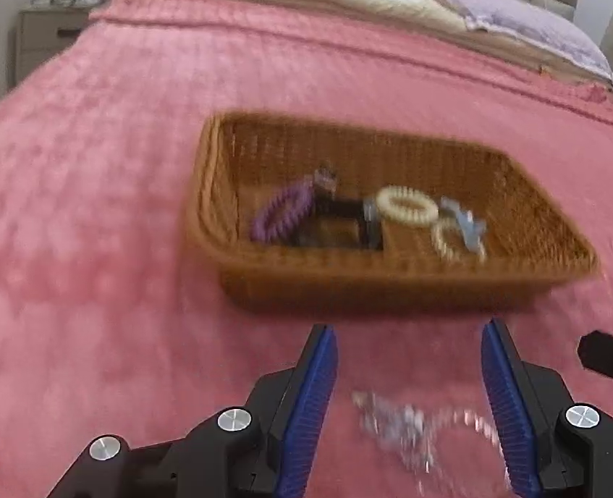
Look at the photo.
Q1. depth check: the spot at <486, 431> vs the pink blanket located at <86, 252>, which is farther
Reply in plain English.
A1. For the spot at <486, 431> versus the pink blanket located at <86, 252>, the deeper object is the pink blanket located at <86, 252>.

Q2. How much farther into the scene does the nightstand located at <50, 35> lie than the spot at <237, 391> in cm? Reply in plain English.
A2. Relative to the camera, the nightstand located at <50, 35> is deeper than the spot at <237, 391> by 108.8 centimeters.

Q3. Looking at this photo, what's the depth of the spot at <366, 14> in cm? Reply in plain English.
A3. The photo places the spot at <366, 14> at a depth of 106.8 centimeters.

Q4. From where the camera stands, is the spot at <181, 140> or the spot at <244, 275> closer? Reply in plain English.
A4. Looking at the spot at <181, 140> and the spot at <244, 275>, what sits nearer the lens is the spot at <244, 275>.

